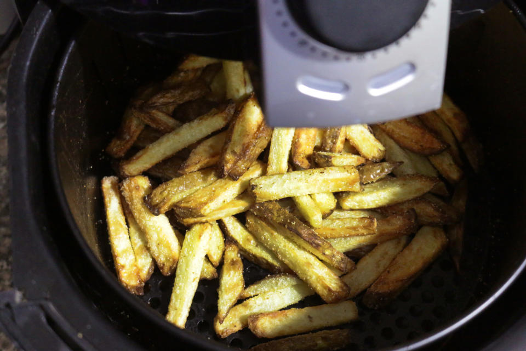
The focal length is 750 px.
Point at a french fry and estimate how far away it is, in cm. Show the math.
Position in the image: (120, 238)
Edge pixels: (106, 176), (133, 293)
Span in the image = √((133 - 106)² + (293 - 176)²) = 120 px
Real span ≈ 6.2 cm
Distance from the camera = focal length × real span / span in the image = 750 × 6.2 / 120 = 38.8 cm
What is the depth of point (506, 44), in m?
0.394
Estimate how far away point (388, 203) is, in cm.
39.7
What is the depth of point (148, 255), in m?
0.400
